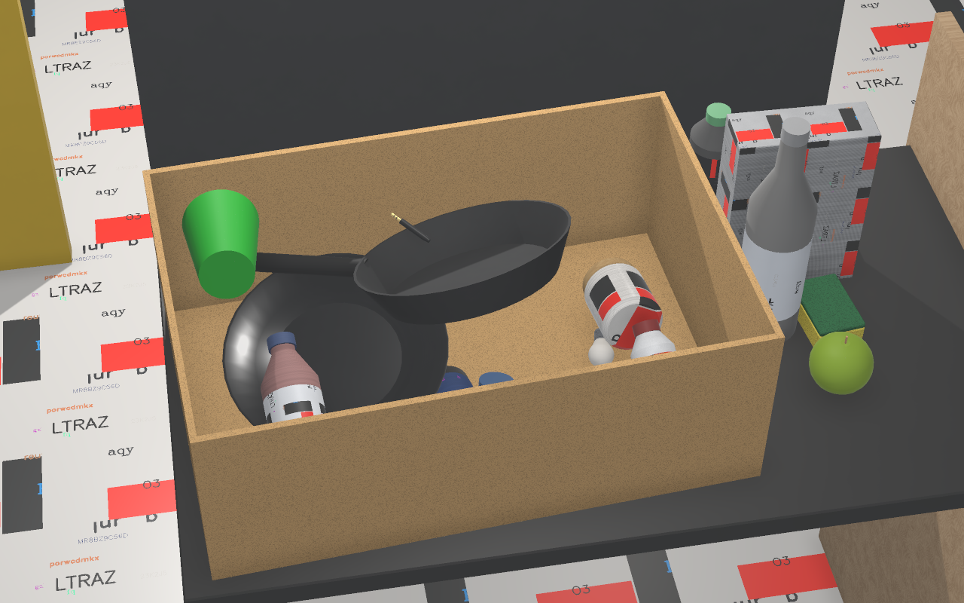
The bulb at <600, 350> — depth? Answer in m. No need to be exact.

~2.1 m

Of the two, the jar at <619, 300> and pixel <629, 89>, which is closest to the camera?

the jar at <619, 300>

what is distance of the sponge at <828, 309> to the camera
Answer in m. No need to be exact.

~2.2 m

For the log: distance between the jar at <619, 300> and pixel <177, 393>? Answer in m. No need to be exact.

~0.5 m

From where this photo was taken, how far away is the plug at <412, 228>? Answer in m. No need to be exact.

~2.1 m

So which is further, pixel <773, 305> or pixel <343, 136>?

pixel <343, 136>

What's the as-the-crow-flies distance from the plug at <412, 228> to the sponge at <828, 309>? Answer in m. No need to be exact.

~0.5 m

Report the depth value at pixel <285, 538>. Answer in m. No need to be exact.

~1.9 m

